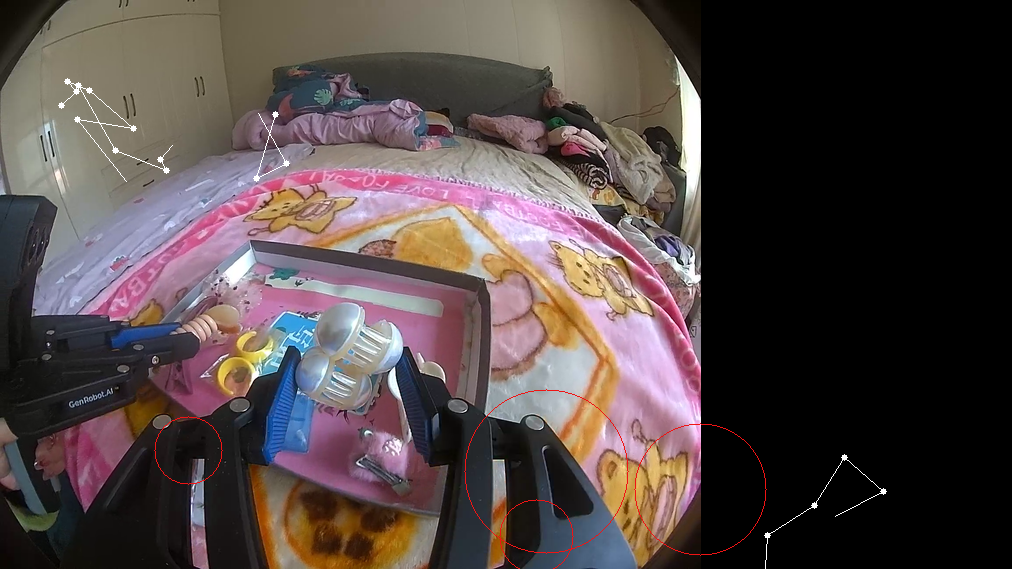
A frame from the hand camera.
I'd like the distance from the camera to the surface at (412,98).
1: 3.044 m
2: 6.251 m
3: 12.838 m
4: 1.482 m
4
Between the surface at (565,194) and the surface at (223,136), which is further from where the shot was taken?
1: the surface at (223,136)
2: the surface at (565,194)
1
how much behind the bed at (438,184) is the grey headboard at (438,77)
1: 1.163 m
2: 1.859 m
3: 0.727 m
3
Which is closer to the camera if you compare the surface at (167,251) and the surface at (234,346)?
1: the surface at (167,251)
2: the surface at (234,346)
2
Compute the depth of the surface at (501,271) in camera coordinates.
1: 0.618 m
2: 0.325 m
2
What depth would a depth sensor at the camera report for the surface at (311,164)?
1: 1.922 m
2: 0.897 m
2
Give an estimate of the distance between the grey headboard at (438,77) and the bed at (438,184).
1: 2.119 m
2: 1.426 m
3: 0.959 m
2
